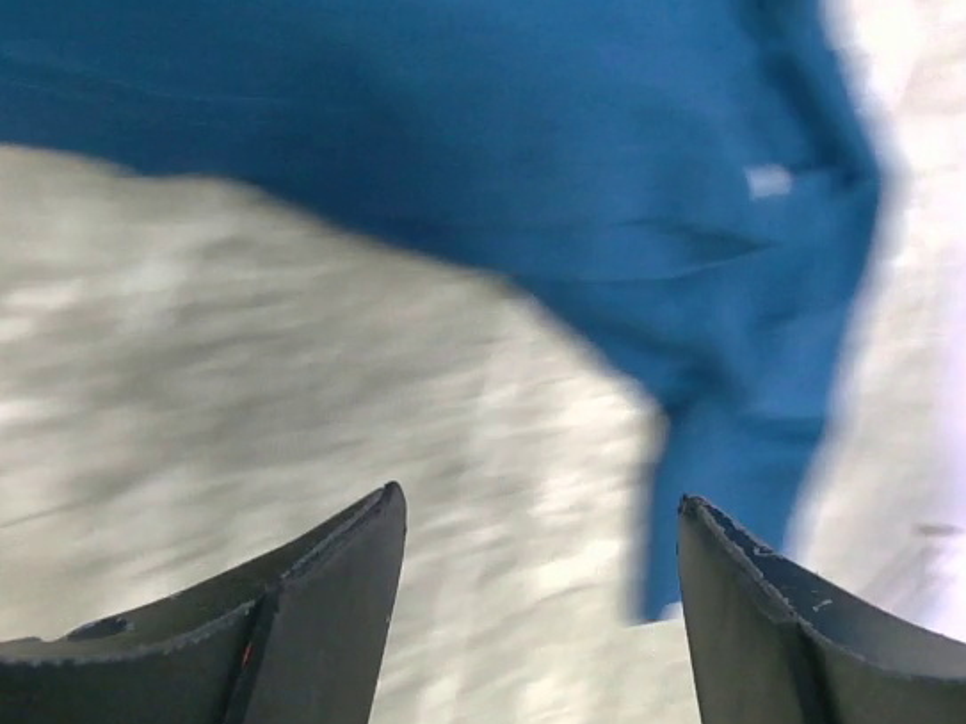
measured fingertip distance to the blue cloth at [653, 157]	13cm
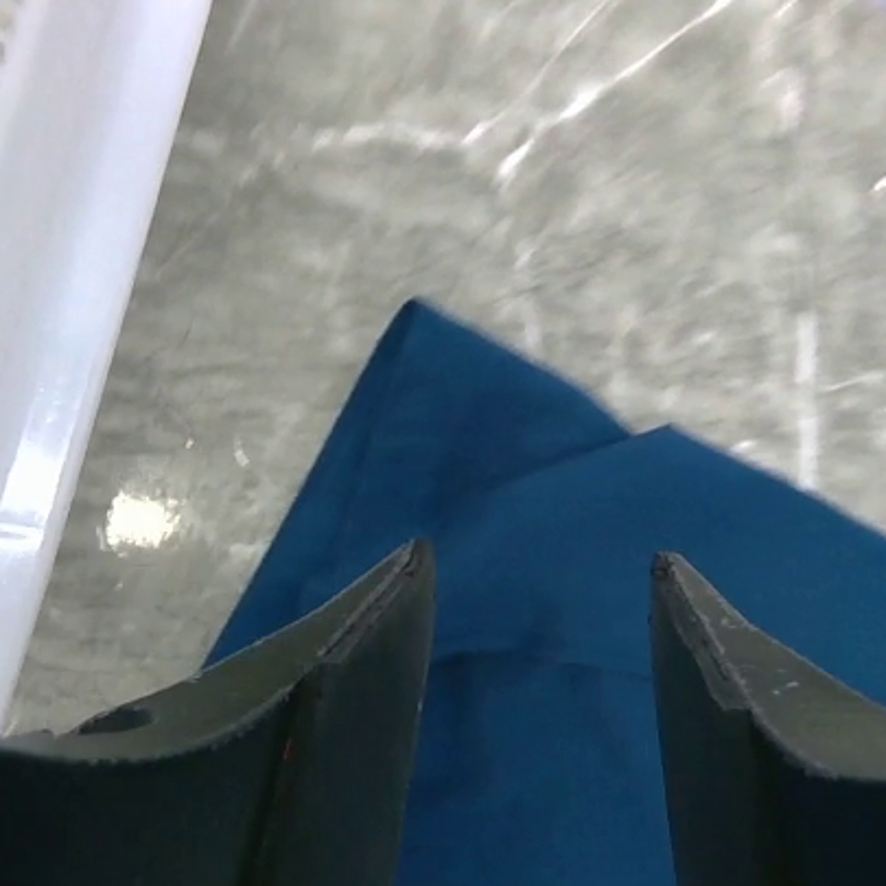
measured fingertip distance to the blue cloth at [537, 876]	17cm
